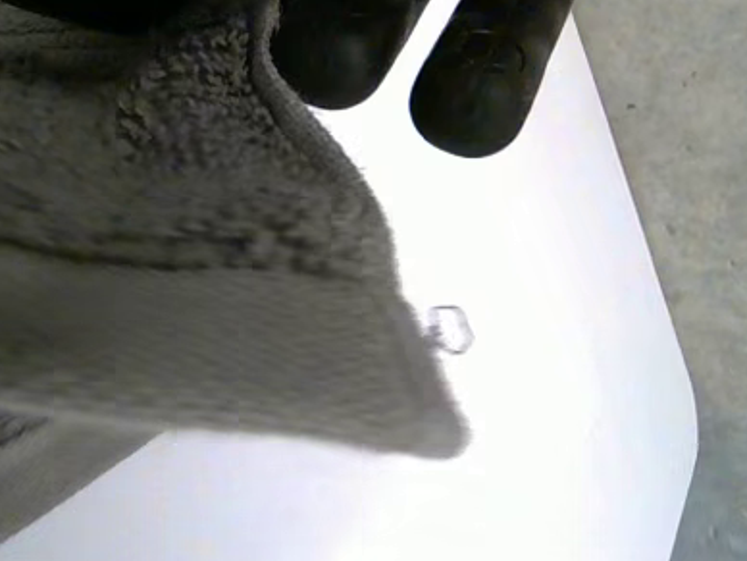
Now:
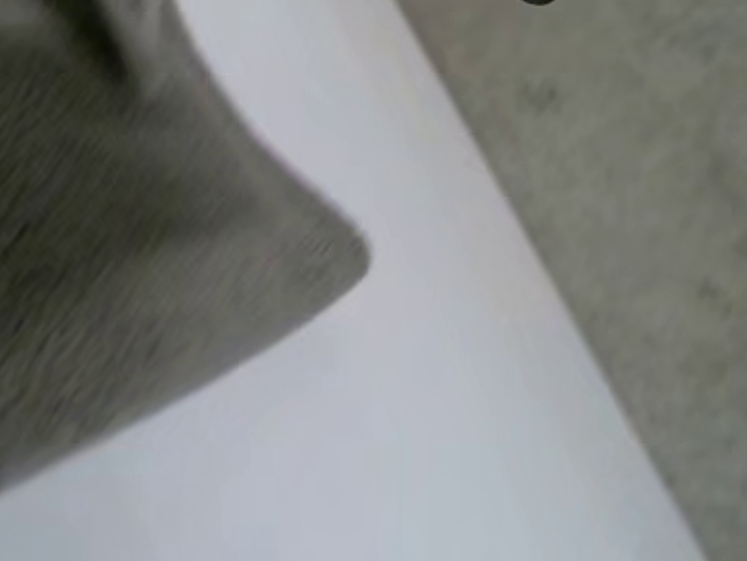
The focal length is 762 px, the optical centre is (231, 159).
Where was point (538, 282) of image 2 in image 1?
[567, 55]
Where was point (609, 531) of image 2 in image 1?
[578, 342]
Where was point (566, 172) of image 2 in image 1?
out of view
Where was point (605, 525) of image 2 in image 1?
[575, 335]
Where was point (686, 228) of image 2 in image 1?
out of view
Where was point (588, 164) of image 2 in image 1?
out of view
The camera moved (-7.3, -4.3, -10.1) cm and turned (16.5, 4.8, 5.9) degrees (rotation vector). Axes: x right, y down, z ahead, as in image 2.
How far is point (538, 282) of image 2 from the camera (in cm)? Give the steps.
Same point in image 1: (567, 55)
Lens distortion: small
With the camera's turn undone = (567, 55) rotated by (-16.5, -4.8, -5.9) degrees = (491, 246)
Parallax in x = 491 − 538 = -47 px
Pixels from centre = 491 − 231 = 260 px
Depth = (focal length × move right − pixels from centre × move ahead) ÷ parallax = (762 × (-7.3) − 260 × (-10.1)) ÷ (-47) = (-5562.6 − (-2626)) ÷ (-47) = -2936.6 ÷ (-47) = 62.5 cm
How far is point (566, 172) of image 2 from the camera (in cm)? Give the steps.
Same point in image 1: out of view, so can't triangulate
Depth by eye ≈ 65.3 cm
